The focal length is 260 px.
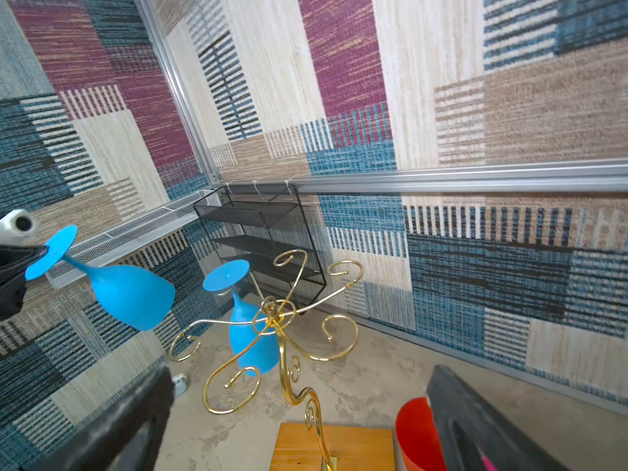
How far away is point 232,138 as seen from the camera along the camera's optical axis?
760 mm

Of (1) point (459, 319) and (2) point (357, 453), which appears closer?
(2) point (357, 453)

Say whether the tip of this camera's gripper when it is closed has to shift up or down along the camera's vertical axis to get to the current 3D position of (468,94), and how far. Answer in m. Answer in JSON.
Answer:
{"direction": "up", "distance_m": 0.245}

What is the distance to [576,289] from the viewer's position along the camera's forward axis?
0.44 meters

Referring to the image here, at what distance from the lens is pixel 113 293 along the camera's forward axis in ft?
1.17

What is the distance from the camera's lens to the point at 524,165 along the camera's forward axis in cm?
37.5

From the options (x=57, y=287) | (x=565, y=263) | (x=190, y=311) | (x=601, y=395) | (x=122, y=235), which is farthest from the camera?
(x=190, y=311)

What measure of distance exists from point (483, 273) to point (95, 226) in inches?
36.28

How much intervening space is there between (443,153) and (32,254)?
622mm

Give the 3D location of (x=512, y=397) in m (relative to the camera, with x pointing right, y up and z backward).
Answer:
(0.356, -0.272, -0.498)

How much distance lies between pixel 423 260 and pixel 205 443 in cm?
58.9

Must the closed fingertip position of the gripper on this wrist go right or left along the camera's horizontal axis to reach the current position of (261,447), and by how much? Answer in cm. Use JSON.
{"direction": "left", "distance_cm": 10.1}

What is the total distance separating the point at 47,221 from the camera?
1.971 feet

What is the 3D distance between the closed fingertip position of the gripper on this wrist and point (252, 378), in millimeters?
651

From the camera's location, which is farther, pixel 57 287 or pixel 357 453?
pixel 57 287

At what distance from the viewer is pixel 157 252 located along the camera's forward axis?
0.80m

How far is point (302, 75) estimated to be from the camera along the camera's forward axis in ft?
1.75

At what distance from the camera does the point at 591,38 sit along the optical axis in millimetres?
315

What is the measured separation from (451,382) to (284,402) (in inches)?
23.47

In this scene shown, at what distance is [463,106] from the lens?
0.41m

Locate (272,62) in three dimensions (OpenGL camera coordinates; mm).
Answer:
(-90, 344, -559)

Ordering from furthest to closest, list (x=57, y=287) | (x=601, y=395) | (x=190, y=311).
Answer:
(x=190, y=311) → (x=57, y=287) → (x=601, y=395)

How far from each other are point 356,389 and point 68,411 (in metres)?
0.75

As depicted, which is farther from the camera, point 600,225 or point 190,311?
point 190,311

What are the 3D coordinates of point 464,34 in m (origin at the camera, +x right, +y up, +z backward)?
(0.205, 0.258, -0.372)

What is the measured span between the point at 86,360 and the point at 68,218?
0.36 metres

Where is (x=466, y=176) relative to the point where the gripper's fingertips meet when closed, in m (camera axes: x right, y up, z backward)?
(0.232, 0.133, -0.313)
